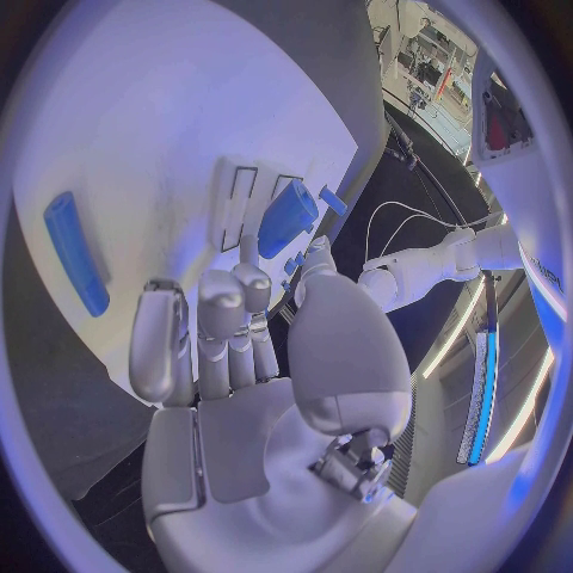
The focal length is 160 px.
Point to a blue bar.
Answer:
(74, 250)

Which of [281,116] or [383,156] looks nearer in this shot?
[281,116]

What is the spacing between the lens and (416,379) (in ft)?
4.940

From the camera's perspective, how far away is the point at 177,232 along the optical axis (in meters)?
0.089

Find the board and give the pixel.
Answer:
[143,121]

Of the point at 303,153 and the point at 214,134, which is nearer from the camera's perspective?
the point at 214,134

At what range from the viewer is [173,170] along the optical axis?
64 mm

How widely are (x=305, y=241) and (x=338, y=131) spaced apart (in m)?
0.175

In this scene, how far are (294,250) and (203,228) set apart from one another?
7.89 inches

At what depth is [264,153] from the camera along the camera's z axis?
107 millimetres

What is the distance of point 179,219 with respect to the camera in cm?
8.5

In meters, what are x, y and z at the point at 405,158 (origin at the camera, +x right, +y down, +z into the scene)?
(0.525, -0.434, 0.477)

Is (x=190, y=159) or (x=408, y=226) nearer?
(x=190, y=159)

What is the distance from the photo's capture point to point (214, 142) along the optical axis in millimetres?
73

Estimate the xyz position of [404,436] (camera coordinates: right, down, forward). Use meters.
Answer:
(1.206, 1.181, 1.036)

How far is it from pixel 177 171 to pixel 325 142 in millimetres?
166

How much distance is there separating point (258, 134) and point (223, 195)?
42 mm

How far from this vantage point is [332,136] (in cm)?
16.1

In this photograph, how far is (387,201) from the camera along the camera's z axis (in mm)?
577
